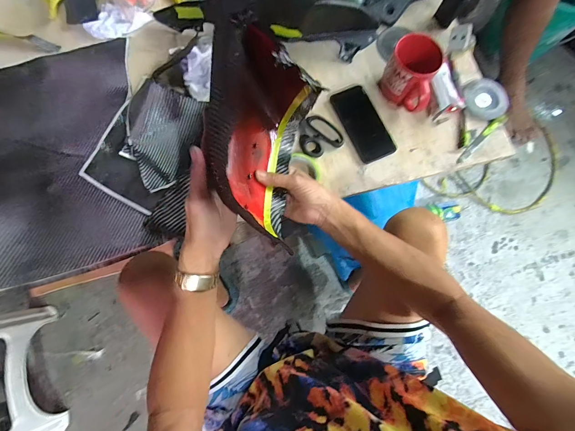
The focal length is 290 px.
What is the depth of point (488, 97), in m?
0.608
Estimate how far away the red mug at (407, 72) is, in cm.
56.9
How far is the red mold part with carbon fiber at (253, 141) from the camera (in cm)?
38.9
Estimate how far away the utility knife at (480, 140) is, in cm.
60.5
